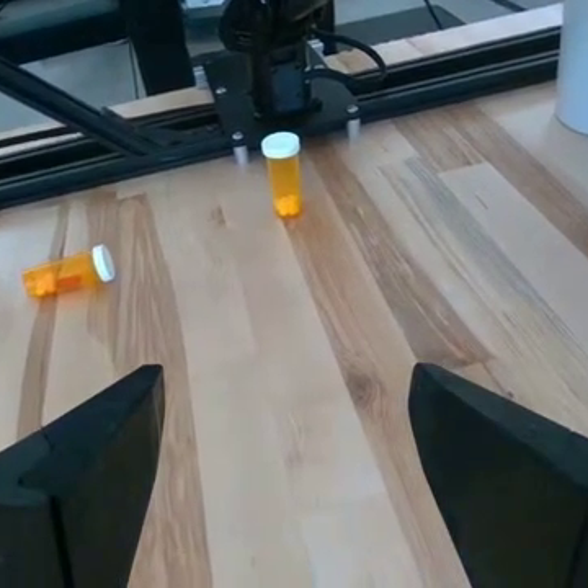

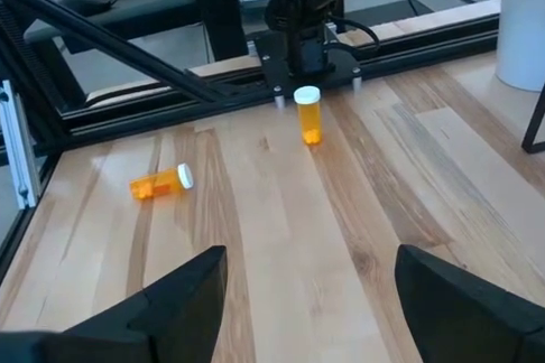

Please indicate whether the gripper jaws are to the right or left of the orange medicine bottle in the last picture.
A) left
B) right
B)
